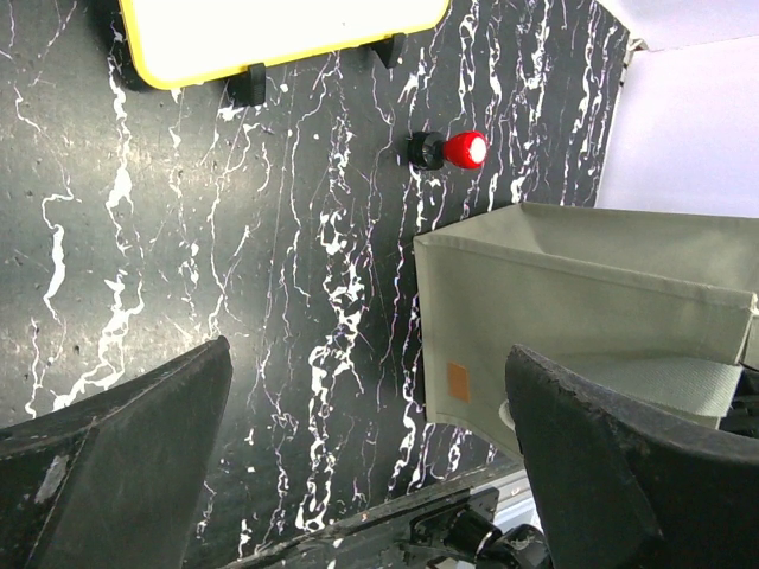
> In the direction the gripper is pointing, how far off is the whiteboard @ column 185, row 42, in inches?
8.7 inches along the approach axis.
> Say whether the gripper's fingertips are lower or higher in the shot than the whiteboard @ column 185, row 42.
The gripper's fingertips are lower in the shot.
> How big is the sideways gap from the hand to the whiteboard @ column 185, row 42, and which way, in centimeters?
Around 11.7 centimeters left.
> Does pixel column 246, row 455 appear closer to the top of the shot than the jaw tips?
No.
